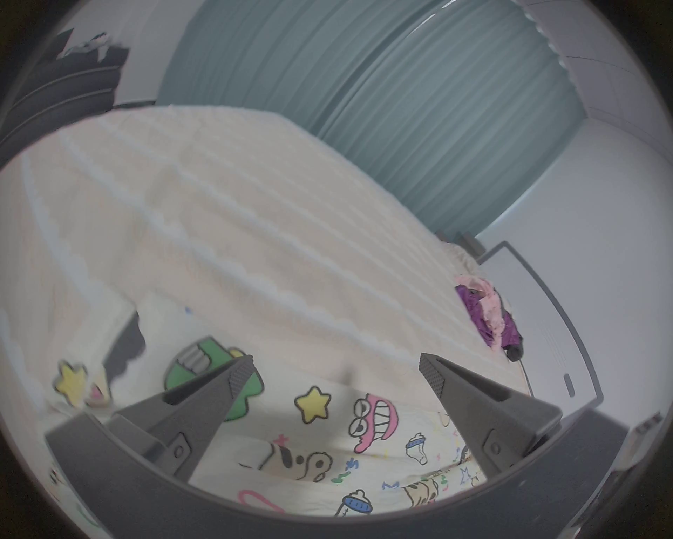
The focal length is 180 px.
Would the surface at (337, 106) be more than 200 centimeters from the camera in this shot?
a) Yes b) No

b)

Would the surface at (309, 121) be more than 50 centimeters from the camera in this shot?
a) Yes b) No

a)

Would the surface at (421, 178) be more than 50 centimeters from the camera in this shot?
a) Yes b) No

a)

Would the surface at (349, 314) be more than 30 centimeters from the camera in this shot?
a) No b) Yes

a)

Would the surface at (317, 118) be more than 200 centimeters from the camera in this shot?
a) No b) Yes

a)

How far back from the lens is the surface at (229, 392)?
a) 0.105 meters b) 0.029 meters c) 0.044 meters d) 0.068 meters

d)

